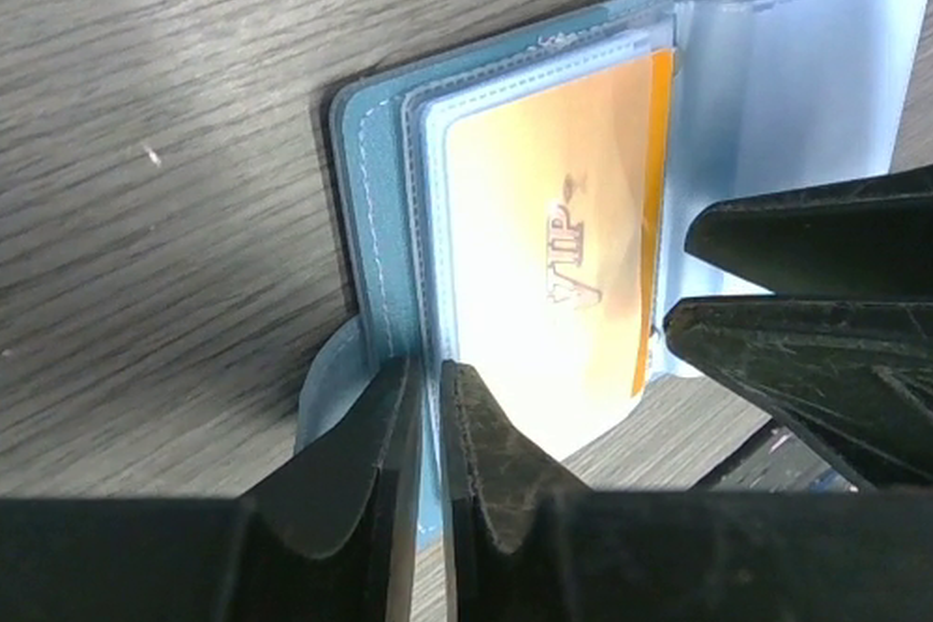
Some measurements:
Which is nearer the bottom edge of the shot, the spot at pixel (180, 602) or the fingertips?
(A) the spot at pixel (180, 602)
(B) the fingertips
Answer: (A)
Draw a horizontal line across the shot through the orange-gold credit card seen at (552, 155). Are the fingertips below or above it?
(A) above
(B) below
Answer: (B)
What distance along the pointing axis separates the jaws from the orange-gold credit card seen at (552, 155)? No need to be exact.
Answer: 3 cm.
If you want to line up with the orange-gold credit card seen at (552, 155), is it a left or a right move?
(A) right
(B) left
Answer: (A)
